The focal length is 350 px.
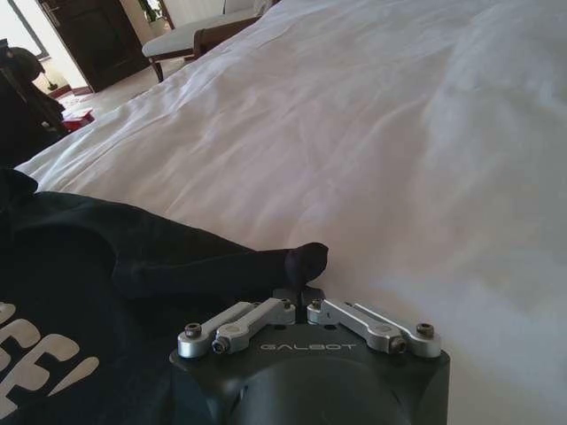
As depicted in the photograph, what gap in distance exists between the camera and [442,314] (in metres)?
0.18

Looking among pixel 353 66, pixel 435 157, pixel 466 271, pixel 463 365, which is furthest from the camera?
pixel 353 66

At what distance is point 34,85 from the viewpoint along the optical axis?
9.462 ft

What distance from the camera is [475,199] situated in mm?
233

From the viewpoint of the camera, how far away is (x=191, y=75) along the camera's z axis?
76.7 cm

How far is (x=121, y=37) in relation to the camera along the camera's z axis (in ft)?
14.48

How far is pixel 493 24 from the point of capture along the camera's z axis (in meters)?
0.42

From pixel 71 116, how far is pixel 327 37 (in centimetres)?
354.8

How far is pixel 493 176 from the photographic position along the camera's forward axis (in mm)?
241

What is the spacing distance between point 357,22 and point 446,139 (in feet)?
1.53

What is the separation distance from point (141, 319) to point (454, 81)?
35.9 cm

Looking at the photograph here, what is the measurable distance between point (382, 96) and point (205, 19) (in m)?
3.77

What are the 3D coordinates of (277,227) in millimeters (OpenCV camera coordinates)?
(-1, 9, 271)

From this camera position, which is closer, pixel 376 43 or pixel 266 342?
pixel 266 342

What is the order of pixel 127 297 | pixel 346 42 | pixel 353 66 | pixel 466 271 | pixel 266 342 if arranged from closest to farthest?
pixel 266 342
pixel 466 271
pixel 127 297
pixel 353 66
pixel 346 42

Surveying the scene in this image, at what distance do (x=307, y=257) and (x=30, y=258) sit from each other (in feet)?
0.90

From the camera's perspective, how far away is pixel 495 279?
0.19m

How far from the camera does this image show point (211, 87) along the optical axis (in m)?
0.58

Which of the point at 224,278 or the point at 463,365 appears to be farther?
the point at 224,278

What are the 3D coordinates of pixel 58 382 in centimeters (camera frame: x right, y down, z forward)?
(-13.5, 10.1, 20.9)

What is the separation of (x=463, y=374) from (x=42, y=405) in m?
0.23

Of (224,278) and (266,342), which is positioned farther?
(224,278)

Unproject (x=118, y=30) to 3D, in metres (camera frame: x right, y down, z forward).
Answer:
(-2.050, -2.350, 4.361)
